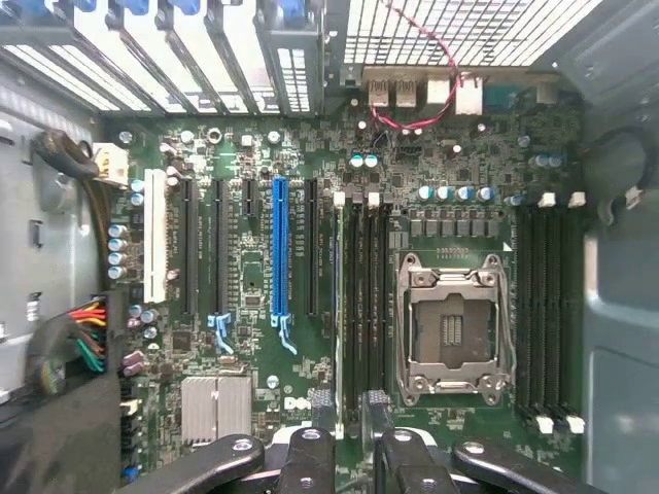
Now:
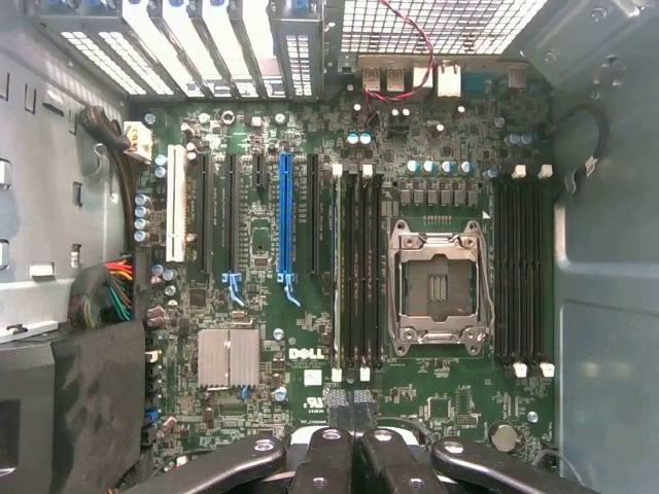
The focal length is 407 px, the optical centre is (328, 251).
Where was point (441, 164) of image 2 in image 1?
[457, 189]
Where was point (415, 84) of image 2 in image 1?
[429, 100]
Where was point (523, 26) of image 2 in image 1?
[561, 35]
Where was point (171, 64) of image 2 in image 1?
[142, 78]
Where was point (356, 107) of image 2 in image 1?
[361, 125]
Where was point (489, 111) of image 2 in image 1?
[512, 128]
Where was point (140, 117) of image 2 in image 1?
[114, 136]
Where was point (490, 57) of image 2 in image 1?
[517, 69]
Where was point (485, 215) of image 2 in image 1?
[506, 247]
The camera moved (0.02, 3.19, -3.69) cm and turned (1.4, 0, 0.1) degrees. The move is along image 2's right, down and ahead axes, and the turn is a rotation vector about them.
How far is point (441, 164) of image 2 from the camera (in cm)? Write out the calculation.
Same point in image 1: (457, 189)
Lens distortion: small
With the camera's turn undone = (457, 189) rotated by (-1.4, 0, -0.1) degrees = (456, 199)
Disparity in y = 199 - 164 = 35 px
Pixels from centre = 199 - 251 = -52 px
Depth = (focal length · move down - pixels from centre · move ahead) / disparity = (407 · 3.19 - (-52) · (-3.69)) / 35 = (1298.33 - 191.88) / 35 = 1106.45 / 35 = 31.6 cm
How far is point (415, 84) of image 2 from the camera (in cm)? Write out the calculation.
Same point in image 1: (429, 100)
Lens distortion: small
With the camera's turn undone = (429, 100) rotated by (-1.4, 0, -0.1) degrees = (428, 111)
Disparity in y = 111 - 84 = 27 px
Pixels from centre = 111 - 251 = -140 px
Depth = (focal length · move down - pixels from centre · move ahead) / disparity = (407 · 3.19 - (-140) · (-3.69)) / 27 = (1298.33 - 516.6) / 27 = 781.73 / 27 = 29.0 cm
